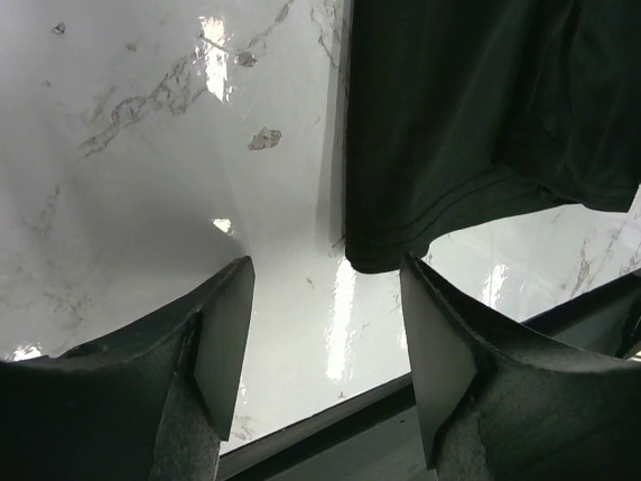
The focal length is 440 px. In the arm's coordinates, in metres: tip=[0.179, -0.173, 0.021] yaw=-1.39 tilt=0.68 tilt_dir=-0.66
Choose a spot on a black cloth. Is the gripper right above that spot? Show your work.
Black cloth: pixel (516, 72)
Spot straight below the gripper: (302, 248)
Error right in the picture ≈ 0.091 m
Error up in the picture ≈ 0.057 m
Picture right, in the arm's axes = (cos(yaw), sin(yaw)) = (cos(-1.39), sin(-1.39)) = (0.180, -0.984)
Picture up, in the arm's axes = (-sin(yaw), cos(yaw)) = (0.984, 0.180)
Move = error right × picture right + error up × picture up = 0.091 × (0.180, -0.984) + 0.057 × (0.984, 0.180) = (0.072, -0.079) m
New position = tip + move = (0.179, -0.173) + (0.072, -0.079) = (0.251, -0.252) m
Distance to move = √(0.072² + (-0.079)²) = 0.107 m
Lined up (within 0.02 m)? 0.107 ≥ 0.02, so no
